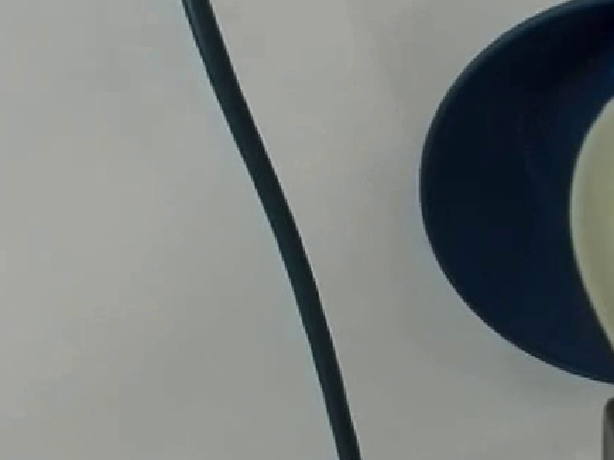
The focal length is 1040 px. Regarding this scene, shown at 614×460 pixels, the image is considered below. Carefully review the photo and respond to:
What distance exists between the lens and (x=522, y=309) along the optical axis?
16.49 inches

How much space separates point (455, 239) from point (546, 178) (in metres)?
0.059

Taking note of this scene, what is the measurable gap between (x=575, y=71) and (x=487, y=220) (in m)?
0.068

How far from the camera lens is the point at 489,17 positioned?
0.402m

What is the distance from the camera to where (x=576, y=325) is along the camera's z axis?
1.399 feet

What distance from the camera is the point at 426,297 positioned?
50.3cm

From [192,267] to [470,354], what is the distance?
147mm

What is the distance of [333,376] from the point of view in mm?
402

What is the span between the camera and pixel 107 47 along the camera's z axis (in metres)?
0.473

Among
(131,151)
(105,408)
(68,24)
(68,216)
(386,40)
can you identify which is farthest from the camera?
(105,408)

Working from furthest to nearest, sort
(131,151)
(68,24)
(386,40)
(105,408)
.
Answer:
(105,408) → (131,151) → (68,24) → (386,40)

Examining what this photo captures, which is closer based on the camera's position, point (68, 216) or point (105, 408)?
point (68, 216)

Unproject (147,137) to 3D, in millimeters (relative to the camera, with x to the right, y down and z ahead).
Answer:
(-69, -41, 498)

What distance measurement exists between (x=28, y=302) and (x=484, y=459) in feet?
0.862

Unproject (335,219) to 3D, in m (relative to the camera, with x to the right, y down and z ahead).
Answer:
(0.014, -0.005, 0.490)

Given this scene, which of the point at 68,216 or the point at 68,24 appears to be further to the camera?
the point at 68,216

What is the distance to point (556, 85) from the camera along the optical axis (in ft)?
1.327

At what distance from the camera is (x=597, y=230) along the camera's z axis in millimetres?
169

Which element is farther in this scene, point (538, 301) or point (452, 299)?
point (452, 299)

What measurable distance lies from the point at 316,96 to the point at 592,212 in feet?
0.947

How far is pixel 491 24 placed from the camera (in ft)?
1.325

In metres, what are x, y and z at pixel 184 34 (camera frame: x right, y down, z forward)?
(-0.048, -0.079, 0.454)

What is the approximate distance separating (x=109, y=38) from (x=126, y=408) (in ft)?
0.825
